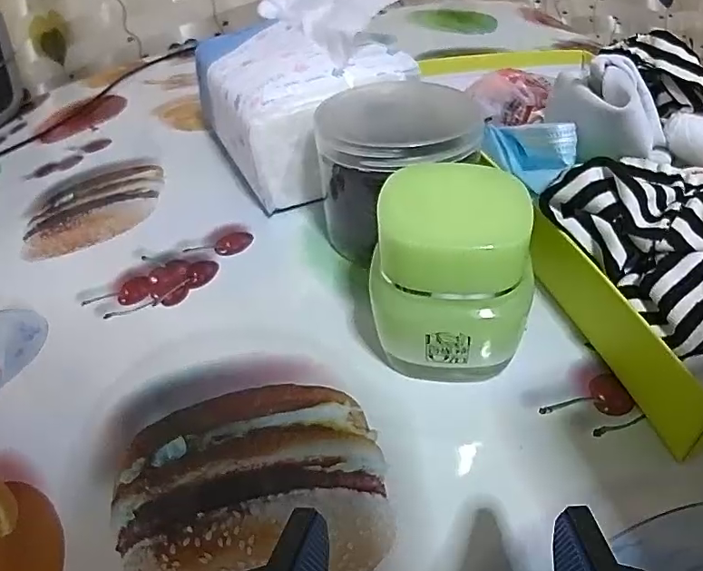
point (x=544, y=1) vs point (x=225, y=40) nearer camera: Point (x=225, y=40)
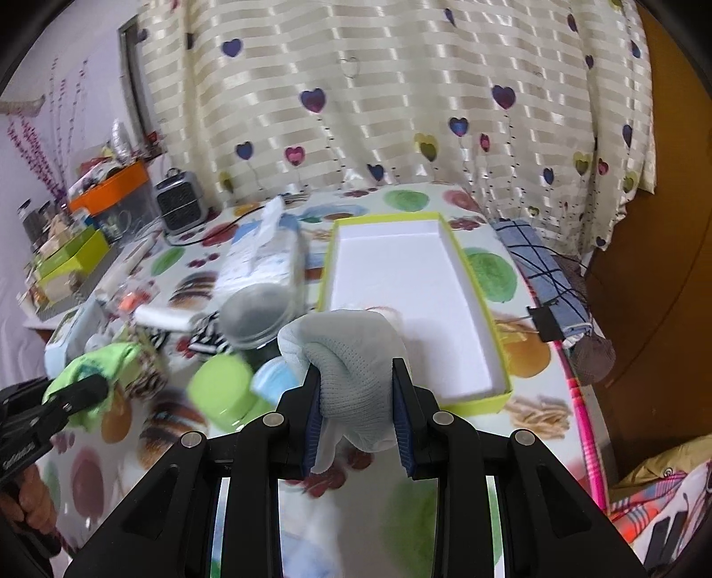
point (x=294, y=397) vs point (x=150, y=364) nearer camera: Point (x=294, y=397)
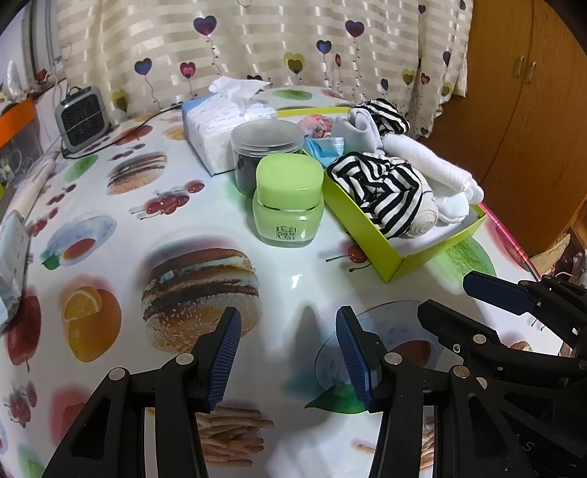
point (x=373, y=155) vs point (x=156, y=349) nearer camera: Point (x=156, y=349)
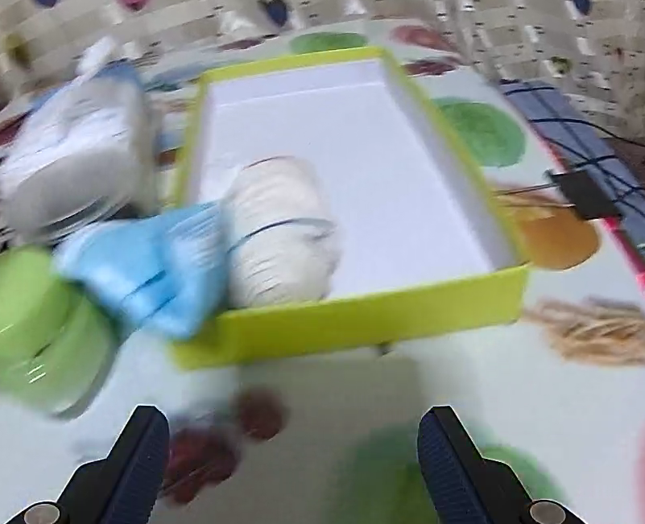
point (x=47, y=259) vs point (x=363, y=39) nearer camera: Point (x=47, y=259)
